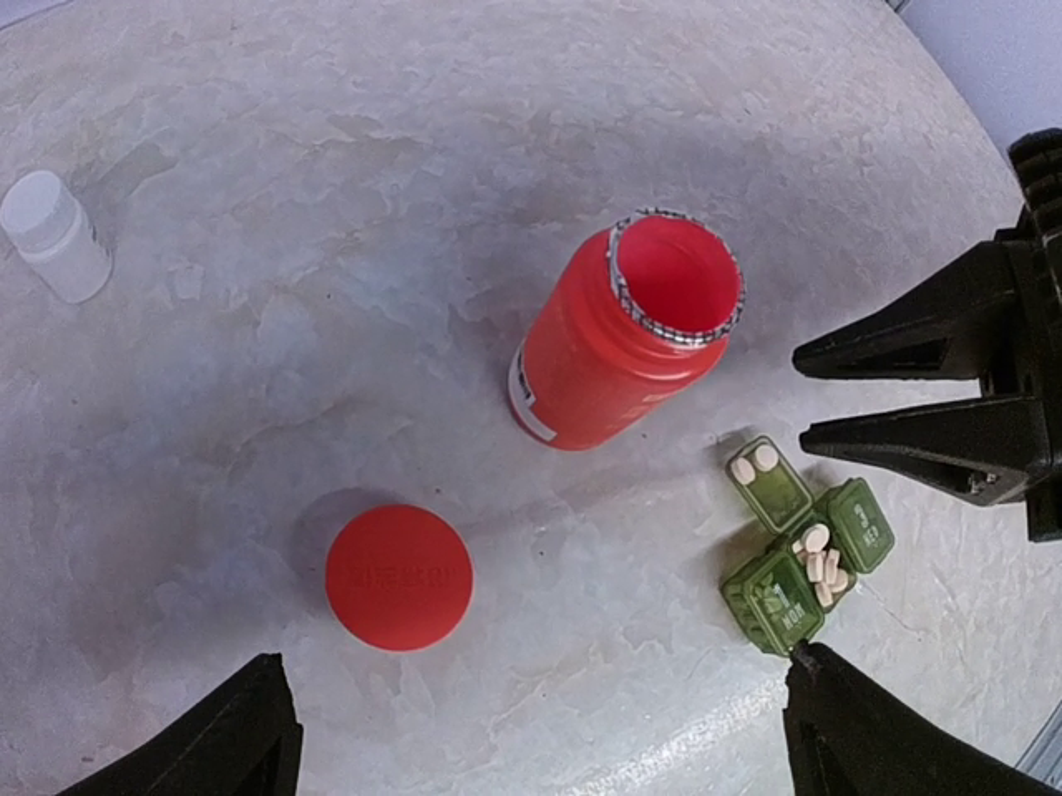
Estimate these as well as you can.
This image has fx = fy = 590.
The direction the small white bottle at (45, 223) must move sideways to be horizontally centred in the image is right.
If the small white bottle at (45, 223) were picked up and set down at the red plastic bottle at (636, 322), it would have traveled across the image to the right.
